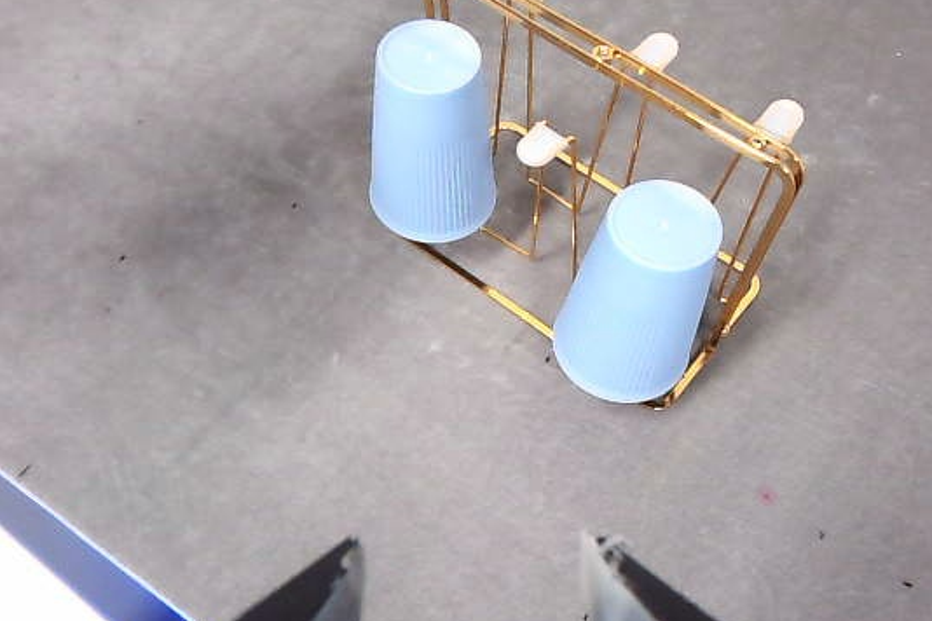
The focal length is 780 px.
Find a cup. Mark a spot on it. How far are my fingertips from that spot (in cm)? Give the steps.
Where the fingertips would meet: at (486, 557), depth: about 13.4 cm
Cup: at (431, 191), depth: about 45.3 cm
Forward = object depth - fingertip depth = 45.3 - 13.4 = 31.9 cm
Right of the fingertips: about -3.1 cm
Down from the fingertips: about -15.0 cm
Total distance = sqrt(forward^2 + right^2 + down^2) = sqrt(31.9^2 + (-3.1)^2 + (-15.0)^2) = 35.4 cm
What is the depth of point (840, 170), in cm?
57.1
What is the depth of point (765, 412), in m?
0.494
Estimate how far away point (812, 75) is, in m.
0.609
